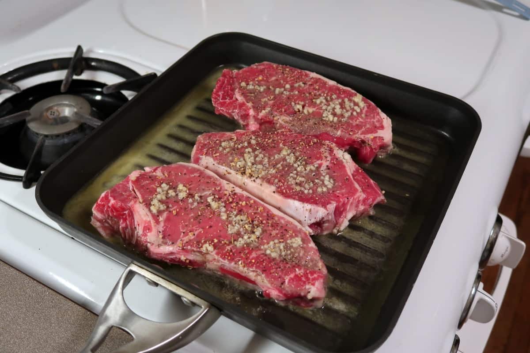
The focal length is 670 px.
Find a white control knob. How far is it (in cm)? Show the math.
Position in the image: (507, 246)
Endpoints: (505, 265), (509, 218)
Apparent span = sqrt((509 - 505)^2 + (265 - 218)^2) = 47 px
True span ≈ 4.3 cm
Distance from the camera = focal length * true span / apparent span = 670 * 4.3 / 47 = 61.3 cm
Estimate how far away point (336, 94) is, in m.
0.646
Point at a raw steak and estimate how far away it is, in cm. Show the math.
Position in the image: (212, 230)
Endpoints: (106, 191), (325, 274)
Apparent span = sqrt((325 - 106)^2 + (274 - 191)^2) = 234 px
True span ≈ 19.2 cm
Distance from the camera = focal length * true span / apparent span = 670 * 19.2 / 234 = 55.0 cm
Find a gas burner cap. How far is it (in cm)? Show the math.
Position in the image: (58, 114)
Endpoints: (27, 123), (89, 105)
Apparent span = sqrt((89 - 27)^2 + (123 - 105)^2) = 65 px
True span ≈ 6.0 cm
Distance from the camera = focal length * true span / apparent span = 670 * 6.0 / 65 = 61.8 cm
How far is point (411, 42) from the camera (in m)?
0.717
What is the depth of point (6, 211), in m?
0.555
